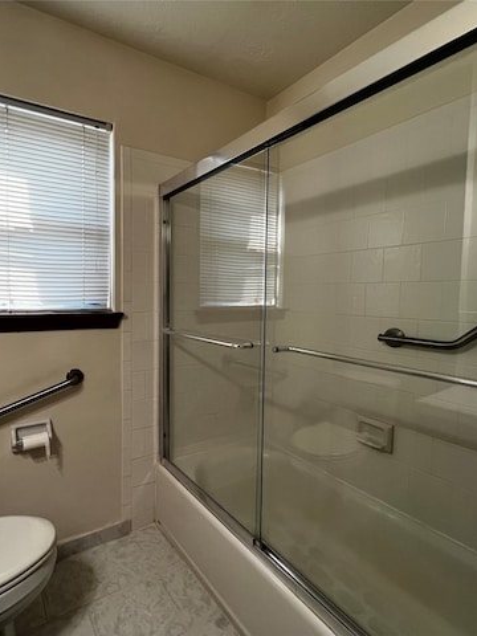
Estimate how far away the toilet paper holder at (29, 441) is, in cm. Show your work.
Endpoints: (11, 438), (53, 438)
Physical size ≈ 18.0 cm
Size in pixels = 53 - 11 = 42 px
Focal length ≈ 350 px
Distance = focal length · physical size / size in pixels = 350 · 18.0 / 42 = 150.0 cm
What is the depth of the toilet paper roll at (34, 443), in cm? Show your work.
Endpoints: (20, 444), (51, 444)
Physical size ≈ 12.8 cm
Size in pixels = 51 - 20 = 31 px
Distance = focal length · physical size / size in pixels = 350 · 12.8 / 31 = 144.5 cm
